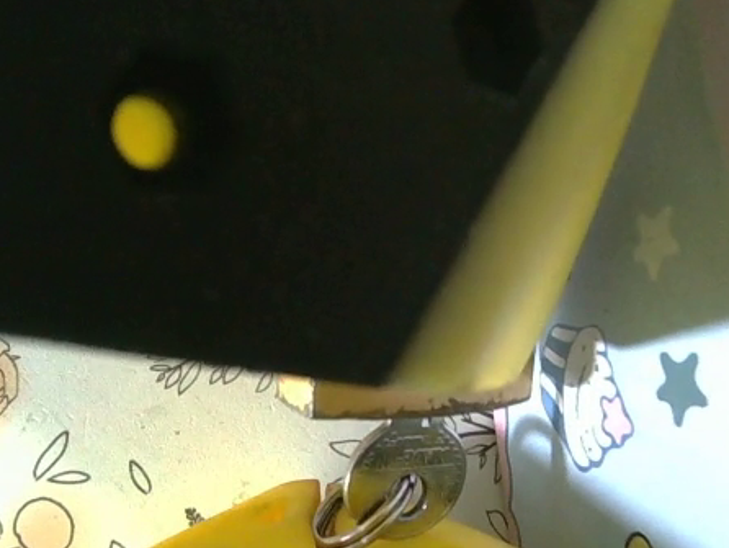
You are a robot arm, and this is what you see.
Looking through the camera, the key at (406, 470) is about 0.070 m away.
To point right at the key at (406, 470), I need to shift 0.009 m to the right and 0.023 m up.
